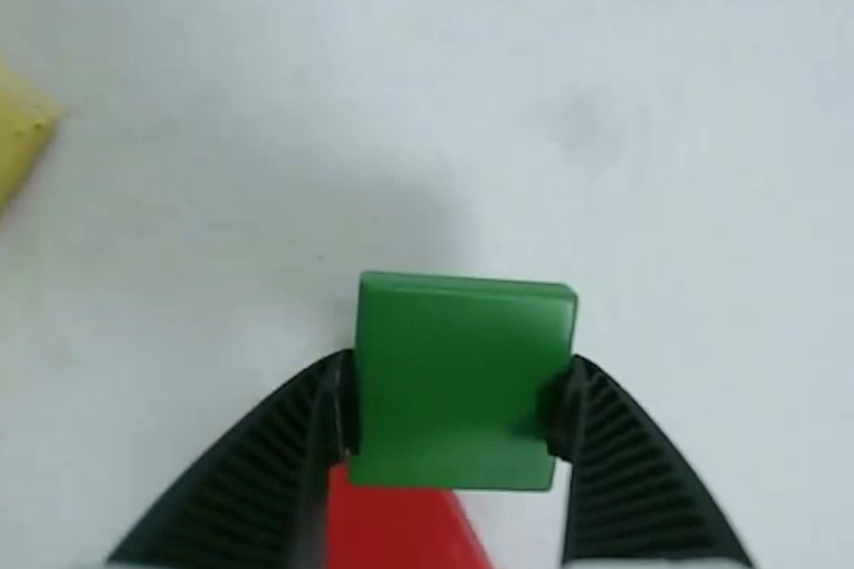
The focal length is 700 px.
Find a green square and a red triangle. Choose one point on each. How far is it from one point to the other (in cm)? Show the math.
Green square: pixel (456, 355), depth ≈ 12.0 cm
Red triangle: pixel (405, 550), depth ≈ 16.5 cm
Difference across the image ≈ 5.2 cm
Depth difference = 16.5 − 12.0 = 4.5 cm
Total distance = √(difference across the image² + depth difference²) = √(5.2² + 4.5²) = 6.9 cm
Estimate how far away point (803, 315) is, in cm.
14.6
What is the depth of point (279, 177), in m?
0.138
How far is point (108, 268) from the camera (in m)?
0.146
